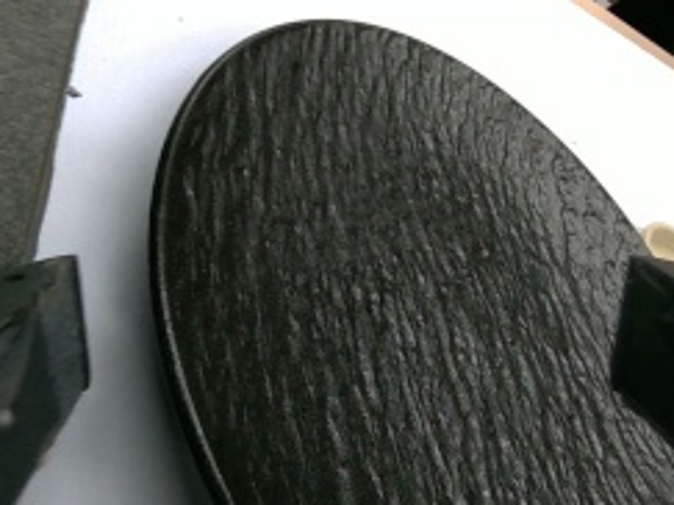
Query: Which one is deeper in the image, the surface at (x=528, y=129) or the surface at (x=98, y=45)?
Result: The surface at (x=528, y=129)
Query: Is the surface at (x=398, y=240) nearer the camera than the surface at (x=492, y=70), or is it the reverse?
Result: The surface at (x=398, y=240)
Query: I want to know how far the surface at (x=173, y=101) is from the surface at (x=528, y=129). Give it in cm. A rough figure will do.
Result: 14 cm
Query: So how far is the surface at (x=492, y=70) from the surface at (x=134, y=131) (cm)? A rough figure will do.
Result: 20 cm
Query: Find how much deeper the surface at (x=614, y=187) is than the surface at (x=134, y=131) in this image. Give it in cm. A rough figure will do.
Result: 16 cm
Query: Tell me the distance from the viewpoint to the surface at (x=173, y=101). Give it in cm. A rough figure will do.
Result: 16 cm
